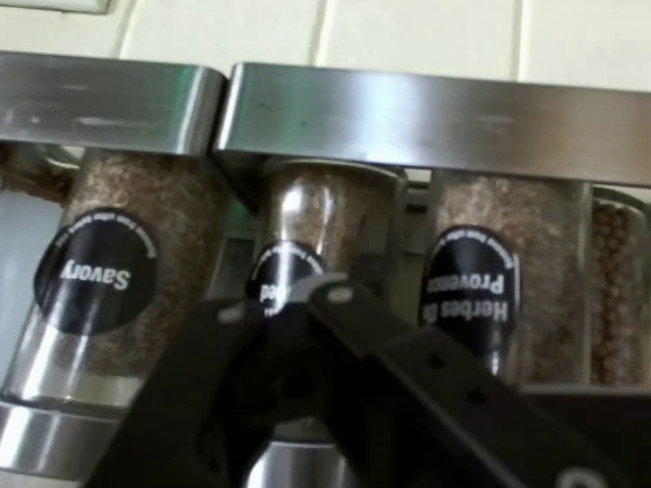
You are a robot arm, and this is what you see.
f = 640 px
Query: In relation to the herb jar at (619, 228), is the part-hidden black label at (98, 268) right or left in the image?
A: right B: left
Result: B
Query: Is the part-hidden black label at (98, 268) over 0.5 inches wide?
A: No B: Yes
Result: B
